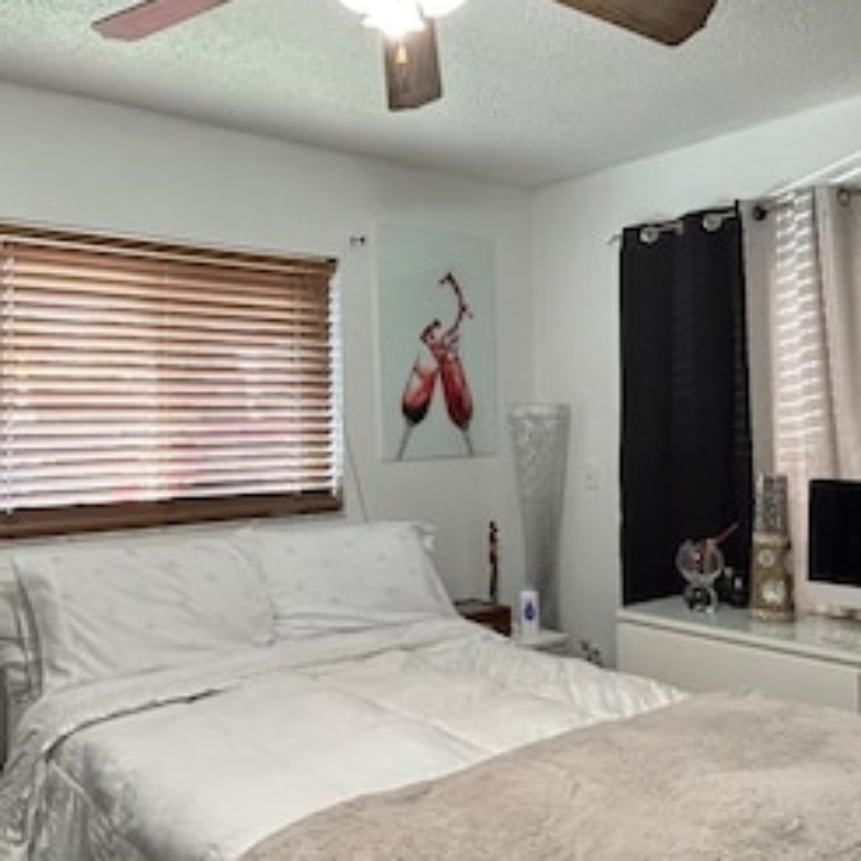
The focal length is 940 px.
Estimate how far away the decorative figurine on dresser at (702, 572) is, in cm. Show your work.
Opposite edges: (737, 523), (690, 608)
Real span: about 32.8 cm
Span in pixels = sqrt((737 - 690)^2 + (608 - 523)^2) = 97 px
Distance = focal length * real span / span in pixels = 940 * 32.8 / 97 = 317.9 cm
